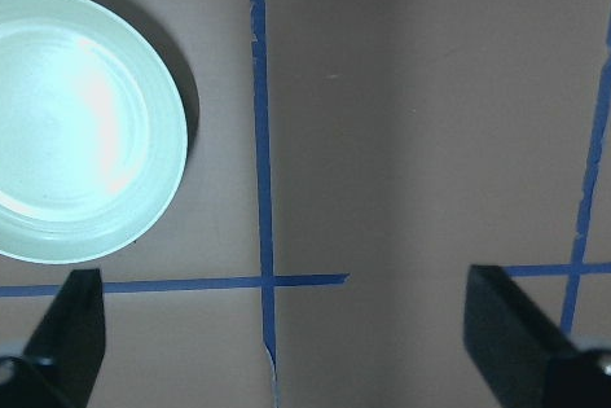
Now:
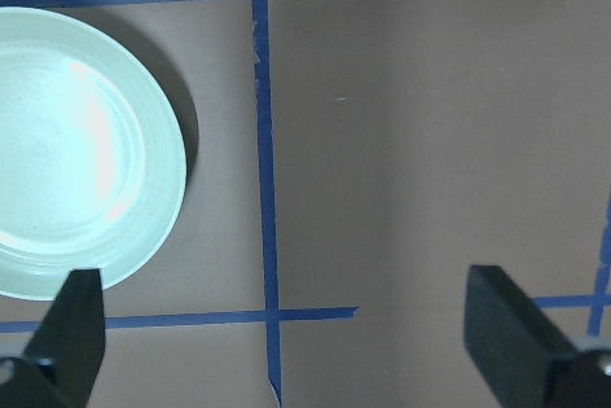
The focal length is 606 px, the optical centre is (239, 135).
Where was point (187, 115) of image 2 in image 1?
[188, 91]
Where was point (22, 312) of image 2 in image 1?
[32, 277]
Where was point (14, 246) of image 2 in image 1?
[25, 214]
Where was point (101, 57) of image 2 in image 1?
[108, 35]
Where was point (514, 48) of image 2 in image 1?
[496, 29]
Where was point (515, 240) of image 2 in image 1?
[497, 211]
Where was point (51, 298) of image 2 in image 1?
[59, 262]
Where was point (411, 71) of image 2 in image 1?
[398, 50]
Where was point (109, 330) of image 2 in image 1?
[114, 295]
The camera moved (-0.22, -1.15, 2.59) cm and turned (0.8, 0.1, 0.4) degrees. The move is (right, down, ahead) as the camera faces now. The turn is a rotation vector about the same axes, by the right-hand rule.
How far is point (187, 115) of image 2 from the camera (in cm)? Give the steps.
In image 1: (188, 91)
Lens distortion: small
Without the rotation = (188, 91) rotated by (-0.8, -0.1, -0.4) degrees = (187, 100)
Shift in y = 100 − 115 = -15 px
Pixels from centre = 100 − 135 = -35 px
Depth = (focal length × move down − pixels from centre × move ahead) / shift = (606 × (-1.15) − (-35) × 2.59) / (-15) = (-696.9 − (-90.65)) / (-15) = -606.25 / (-15) = 40.4 cm
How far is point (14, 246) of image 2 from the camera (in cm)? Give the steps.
In image 1: (25, 214)
Lens distortion: small
Without the rotation = (25, 214) rotated by (-0.8, -0.1, -0.4) degrees = (24, 224)
Shift in y = 224 − 246 = -22 px
Pixels from centre = 224 − 135 = 89 px
Depth = (focal length × move down − pixels from centre × move ahead) / shift = (606 × (-1.15) − 89 × 2.59) / (-22) = (-696.9 − 230.51) / (-22) = -927.41 / (-22) = 42.2 cm
